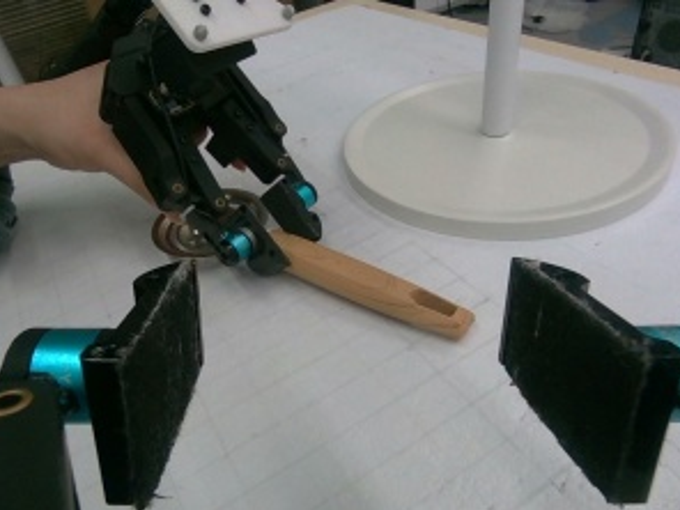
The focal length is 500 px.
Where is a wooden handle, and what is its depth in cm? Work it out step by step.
Pixel: (322, 267)
Edge pixels: (284, 251), (466, 327)
Size in pixels = √((466 − 284)² + (327 − 251)²) = 197 px
Actual size ≈ 10.1 cm
Distance = focal length × actual size ÷ size in pixels = 500 × 10.1 ÷ 197 = 25.6 cm
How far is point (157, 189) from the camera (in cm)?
25.0
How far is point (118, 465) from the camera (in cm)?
6.9
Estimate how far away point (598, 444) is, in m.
0.075
